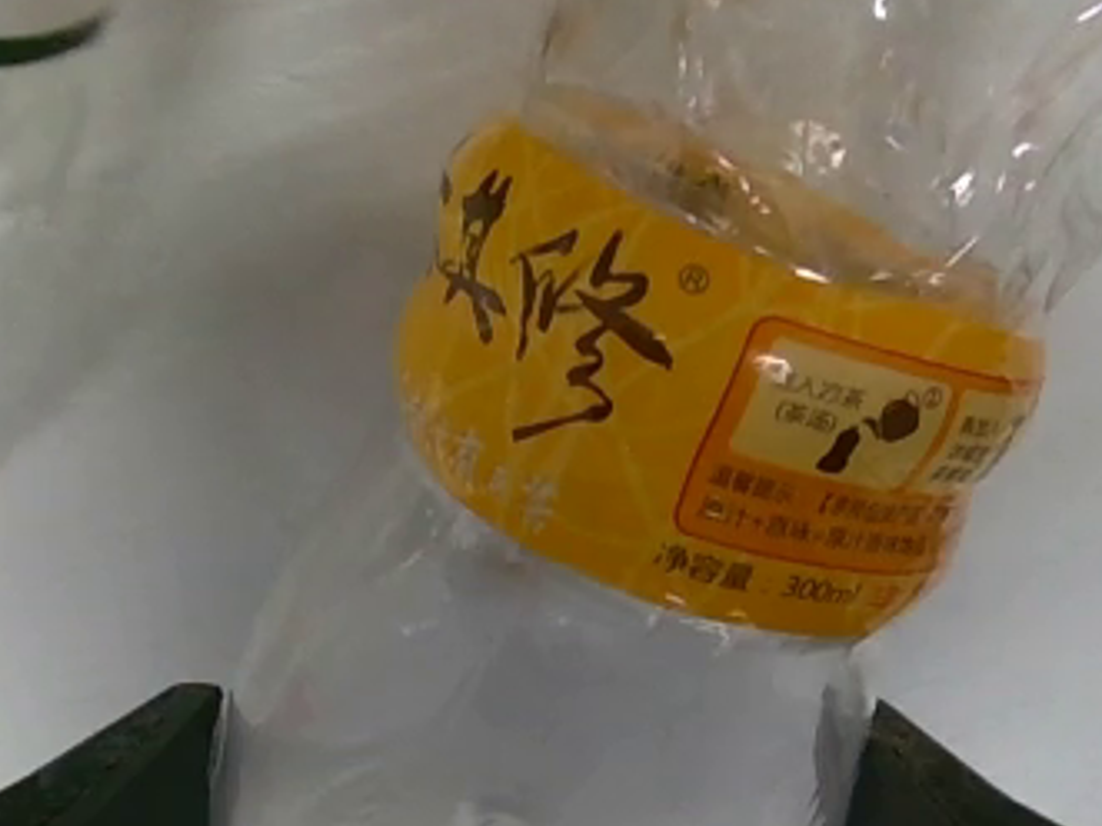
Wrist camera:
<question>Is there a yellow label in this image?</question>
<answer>Yes</answer>
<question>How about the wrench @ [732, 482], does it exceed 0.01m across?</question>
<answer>Wrench not found</answer>
